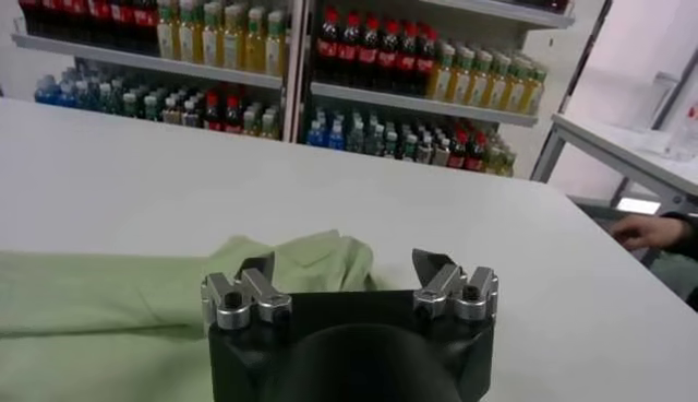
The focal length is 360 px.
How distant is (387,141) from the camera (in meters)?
1.389

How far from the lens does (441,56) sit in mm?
1283

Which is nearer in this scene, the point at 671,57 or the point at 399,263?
the point at 399,263

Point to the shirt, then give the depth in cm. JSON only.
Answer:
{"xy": [131, 295], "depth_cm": 26.0}

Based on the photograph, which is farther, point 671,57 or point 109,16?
point 671,57

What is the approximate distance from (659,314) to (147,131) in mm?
656

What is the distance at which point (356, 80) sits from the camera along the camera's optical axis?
51.90 inches

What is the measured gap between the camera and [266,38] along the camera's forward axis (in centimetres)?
124.3

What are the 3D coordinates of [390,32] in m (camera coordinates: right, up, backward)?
(0.131, 0.599, -1.248)

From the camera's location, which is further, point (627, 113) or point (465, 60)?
point (627, 113)

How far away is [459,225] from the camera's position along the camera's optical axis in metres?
0.441

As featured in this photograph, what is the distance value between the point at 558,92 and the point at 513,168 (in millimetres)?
326

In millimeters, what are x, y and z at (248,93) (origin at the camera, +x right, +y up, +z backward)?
(-430, 457, -1475)

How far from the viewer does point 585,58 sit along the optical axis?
118.0 centimetres

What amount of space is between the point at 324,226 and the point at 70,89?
1.391 m

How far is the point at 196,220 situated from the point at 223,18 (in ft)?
3.684

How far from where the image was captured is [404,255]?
37.1 centimetres

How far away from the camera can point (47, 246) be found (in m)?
0.293
